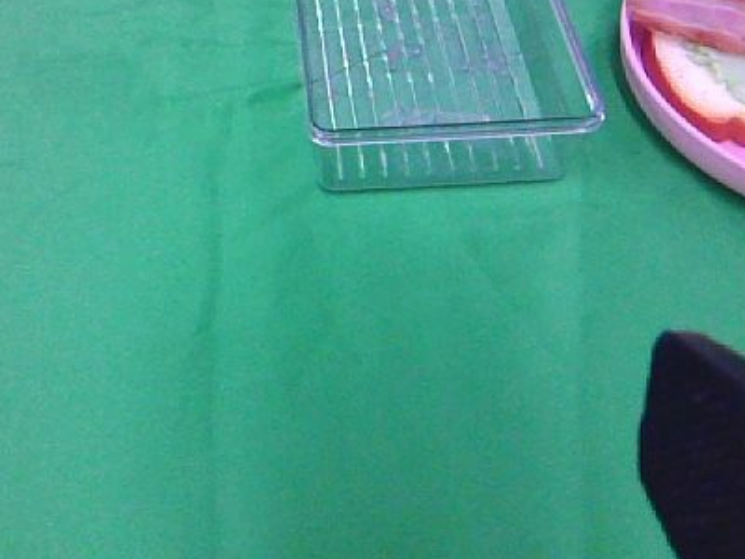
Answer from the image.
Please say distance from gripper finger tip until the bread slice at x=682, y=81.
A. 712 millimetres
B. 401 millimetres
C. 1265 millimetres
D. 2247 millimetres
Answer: B. 401 millimetres
